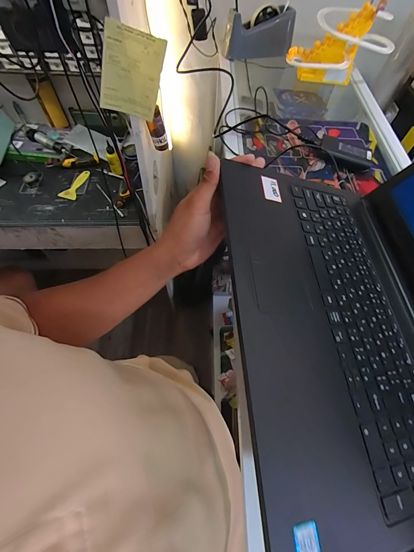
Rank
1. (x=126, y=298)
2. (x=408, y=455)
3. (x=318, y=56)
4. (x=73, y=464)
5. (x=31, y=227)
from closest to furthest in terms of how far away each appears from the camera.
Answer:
(x=73, y=464), (x=408, y=455), (x=126, y=298), (x=318, y=56), (x=31, y=227)

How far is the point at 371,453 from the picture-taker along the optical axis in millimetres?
243

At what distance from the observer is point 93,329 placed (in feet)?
1.307

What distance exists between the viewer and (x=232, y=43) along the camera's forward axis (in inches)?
25.90

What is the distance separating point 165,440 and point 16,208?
32.04 inches

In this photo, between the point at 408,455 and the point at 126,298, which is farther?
the point at 126,298

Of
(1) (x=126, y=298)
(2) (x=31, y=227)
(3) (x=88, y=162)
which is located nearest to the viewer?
(1) (x=126, y=298)

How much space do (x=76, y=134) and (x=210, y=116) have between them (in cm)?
48.1

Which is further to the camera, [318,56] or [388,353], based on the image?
[318,56]

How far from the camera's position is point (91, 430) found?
0.664ft

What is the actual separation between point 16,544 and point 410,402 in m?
0.320

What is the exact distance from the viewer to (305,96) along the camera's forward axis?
0.826 metres

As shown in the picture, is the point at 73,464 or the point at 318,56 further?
the point at 318,56

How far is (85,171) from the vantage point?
859 millimetres

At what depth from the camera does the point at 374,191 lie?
1.301 feet

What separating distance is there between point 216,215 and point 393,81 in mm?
803

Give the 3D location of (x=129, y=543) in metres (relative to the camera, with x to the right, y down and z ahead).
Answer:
(-0.042, 0.150, 0.183)

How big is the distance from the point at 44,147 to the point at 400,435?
3.504ft

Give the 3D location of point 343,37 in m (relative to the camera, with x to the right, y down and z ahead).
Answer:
(0.329, -0.576, 0.553)

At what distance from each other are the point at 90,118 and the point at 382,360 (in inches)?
42.63

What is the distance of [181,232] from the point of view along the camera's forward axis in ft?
1.056

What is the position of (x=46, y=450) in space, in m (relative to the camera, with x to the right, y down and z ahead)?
(-0.089, 0.095, 0.178)

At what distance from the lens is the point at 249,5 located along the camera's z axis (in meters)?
0.653
